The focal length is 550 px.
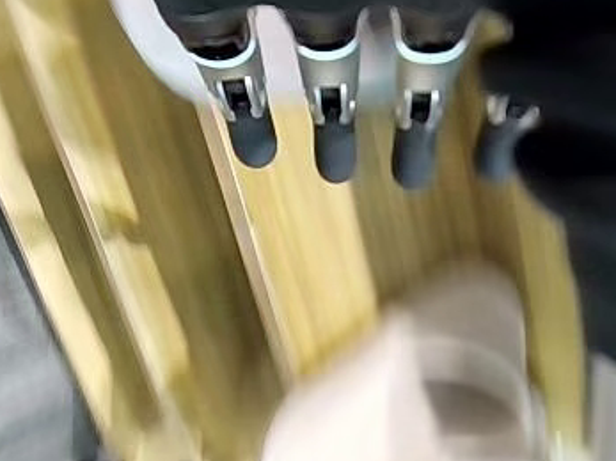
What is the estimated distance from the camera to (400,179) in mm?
173

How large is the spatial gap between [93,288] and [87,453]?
0.226 metres

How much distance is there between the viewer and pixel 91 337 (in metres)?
0.616

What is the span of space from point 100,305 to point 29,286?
110 millimetres

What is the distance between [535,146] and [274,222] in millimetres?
255

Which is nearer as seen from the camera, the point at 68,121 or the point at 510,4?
the point at 510,4

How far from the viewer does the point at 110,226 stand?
1.421ft

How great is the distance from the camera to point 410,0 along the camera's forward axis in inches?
3.03

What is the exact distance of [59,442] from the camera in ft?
2.238

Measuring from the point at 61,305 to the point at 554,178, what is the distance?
0.615 m

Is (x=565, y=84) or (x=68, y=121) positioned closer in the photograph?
(x=565, y=84)

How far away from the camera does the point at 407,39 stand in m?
0.119

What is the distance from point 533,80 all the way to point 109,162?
415 mm

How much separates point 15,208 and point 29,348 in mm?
180

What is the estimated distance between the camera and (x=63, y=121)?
0.417 metres

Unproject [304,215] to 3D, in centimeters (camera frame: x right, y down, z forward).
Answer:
(-0.2, -0.8, 33.0)

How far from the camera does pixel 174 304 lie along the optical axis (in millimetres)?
457

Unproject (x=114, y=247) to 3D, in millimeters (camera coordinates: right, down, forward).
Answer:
(-138, 14, 435)

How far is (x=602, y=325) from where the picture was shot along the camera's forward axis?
57 mm

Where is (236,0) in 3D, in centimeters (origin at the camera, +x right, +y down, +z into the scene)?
(-1.0, -3.3, 8.5)
